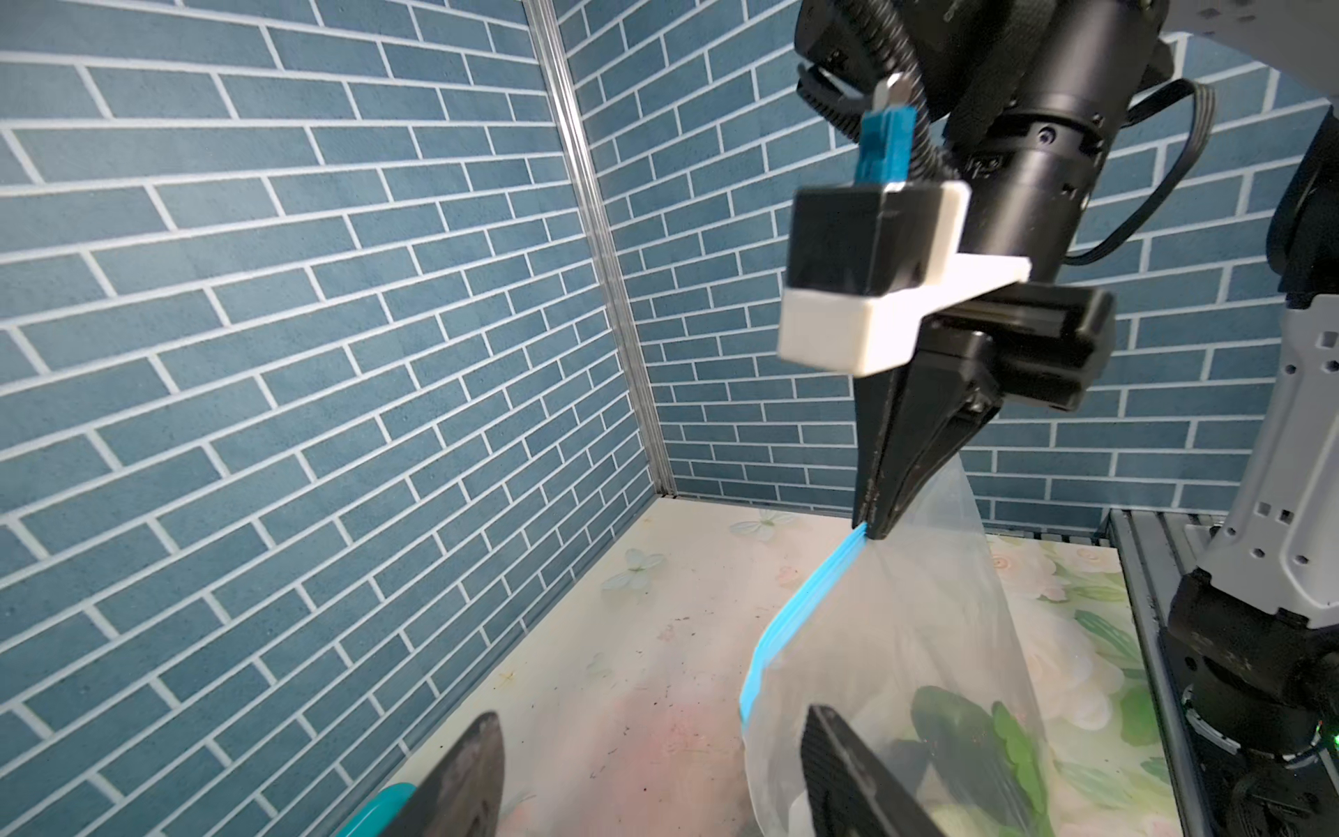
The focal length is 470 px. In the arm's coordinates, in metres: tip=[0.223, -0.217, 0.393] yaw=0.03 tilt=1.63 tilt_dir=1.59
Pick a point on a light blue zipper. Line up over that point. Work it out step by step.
Light blue zipper: pixel (848, 550)
Where the gripper would land: below the image
Offset right in the image ≈ 0.071 m
Offset up in the image ≈ 0.084 m
Image right, in the arm's axes = (cos(yaw), sin(yaw)) = (cos(0.03), sin(0.03)) = (1.000, 0.030)
Image up, in the arm's axes = (-sin(yaw), cos(yaw)) = (-0.030, 1.000)
Move = offset right * image right + offset up * image up = 0.071 * (1.000, 0.030) + 0.084 * (-0.030, 1.000) = (0.068, 0.086) m
New position = tip + move = (0.223, -0.217) + (0.068, 0.086) = (0.291, -0.131) m
Distance to move = sqrt(0.068^2 + 0.086^2) = 0.110 m
Already lined up (within 0.02 m)? 0.110 >= 0.02, so no
